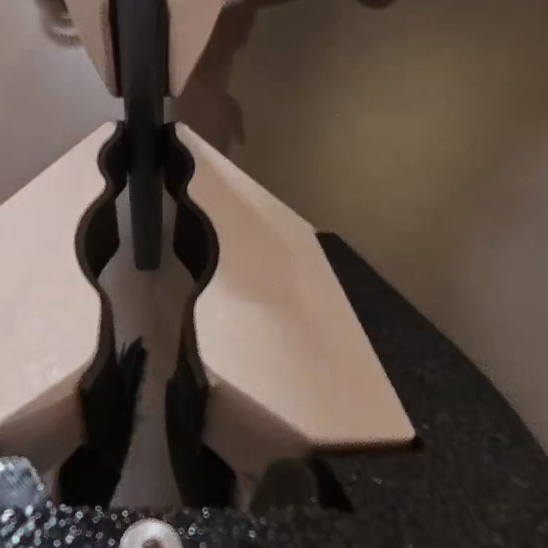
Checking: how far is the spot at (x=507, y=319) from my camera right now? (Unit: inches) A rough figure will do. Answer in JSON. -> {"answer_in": 7}
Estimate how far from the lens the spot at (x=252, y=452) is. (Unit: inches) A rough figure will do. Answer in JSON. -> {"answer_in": 3}
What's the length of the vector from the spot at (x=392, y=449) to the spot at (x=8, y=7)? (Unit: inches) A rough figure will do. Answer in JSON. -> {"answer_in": 10}
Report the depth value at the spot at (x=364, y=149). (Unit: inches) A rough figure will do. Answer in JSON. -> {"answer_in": 8}
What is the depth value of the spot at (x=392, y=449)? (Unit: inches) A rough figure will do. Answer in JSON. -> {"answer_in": 3}
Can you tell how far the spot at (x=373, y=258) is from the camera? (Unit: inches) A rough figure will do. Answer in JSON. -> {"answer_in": 7}
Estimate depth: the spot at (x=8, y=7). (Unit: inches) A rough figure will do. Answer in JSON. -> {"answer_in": 9}
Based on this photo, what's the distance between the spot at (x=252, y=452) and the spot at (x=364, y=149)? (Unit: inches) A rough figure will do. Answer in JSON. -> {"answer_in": 6}
